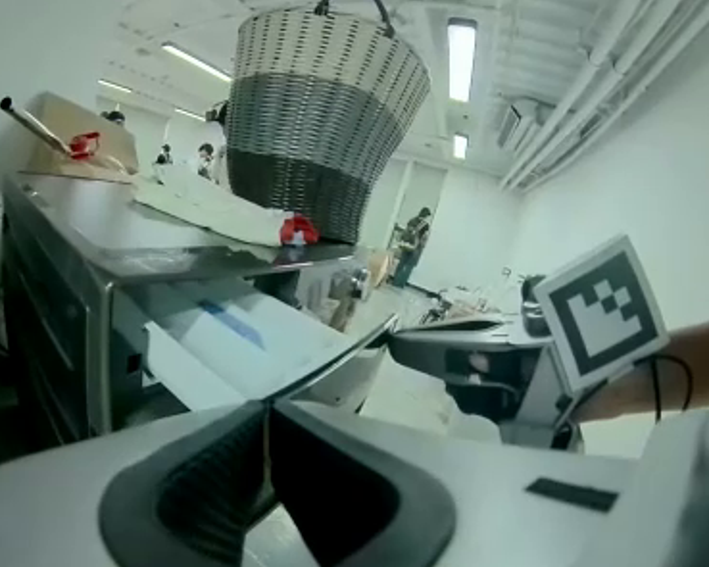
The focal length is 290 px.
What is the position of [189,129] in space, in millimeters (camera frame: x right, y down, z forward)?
(-2919, -2908, 4314)

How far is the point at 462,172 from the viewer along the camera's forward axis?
459.8cm

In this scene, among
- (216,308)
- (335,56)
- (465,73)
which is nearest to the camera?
(216,308)

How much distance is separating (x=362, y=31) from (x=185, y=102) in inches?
210.27

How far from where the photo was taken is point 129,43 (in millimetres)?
2325

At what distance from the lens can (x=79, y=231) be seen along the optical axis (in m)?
0.16

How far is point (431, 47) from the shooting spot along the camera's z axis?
6.541 ft

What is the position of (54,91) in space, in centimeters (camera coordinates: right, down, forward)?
(-130.2, -90.3, 68.1)

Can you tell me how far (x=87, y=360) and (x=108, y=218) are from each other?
0.546ft

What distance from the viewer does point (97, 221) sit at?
0.653 feet

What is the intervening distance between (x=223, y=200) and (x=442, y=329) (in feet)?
1.16

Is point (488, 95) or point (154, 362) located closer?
point (154, 362)

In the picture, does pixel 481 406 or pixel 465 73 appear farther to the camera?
pixel 465 73

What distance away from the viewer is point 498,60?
2175 millimetres

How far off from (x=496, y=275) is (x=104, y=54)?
5098 millimetres

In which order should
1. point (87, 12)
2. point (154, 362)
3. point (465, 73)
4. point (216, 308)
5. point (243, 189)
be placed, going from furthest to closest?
point (465, 73)
point (87, 12)
point (243, 189)
point (216, 308)
point (154, 362)

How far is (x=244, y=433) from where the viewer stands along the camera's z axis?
8.8cm

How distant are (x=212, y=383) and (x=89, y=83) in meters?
1.76

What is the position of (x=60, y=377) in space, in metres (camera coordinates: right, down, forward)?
(-0.264, 0.100, 0.175)

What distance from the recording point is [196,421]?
8.3 centimetres

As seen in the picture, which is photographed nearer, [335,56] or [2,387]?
[335,56]

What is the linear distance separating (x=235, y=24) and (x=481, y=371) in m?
3.58

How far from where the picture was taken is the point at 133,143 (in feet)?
3.84
